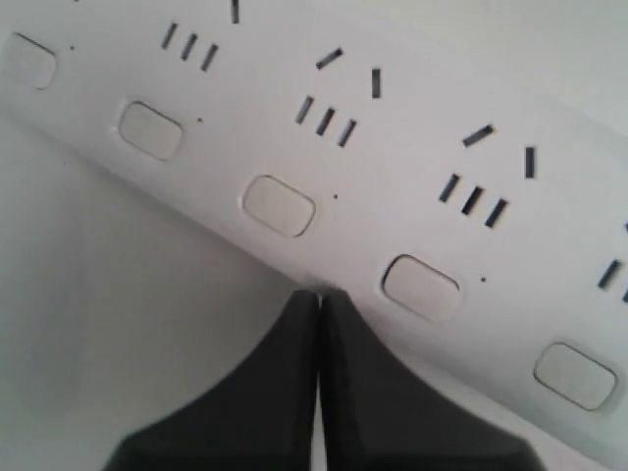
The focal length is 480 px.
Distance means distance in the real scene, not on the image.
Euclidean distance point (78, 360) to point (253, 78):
9.8 centimetres
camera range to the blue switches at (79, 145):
not in frame
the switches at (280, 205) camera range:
12.7 centimetres
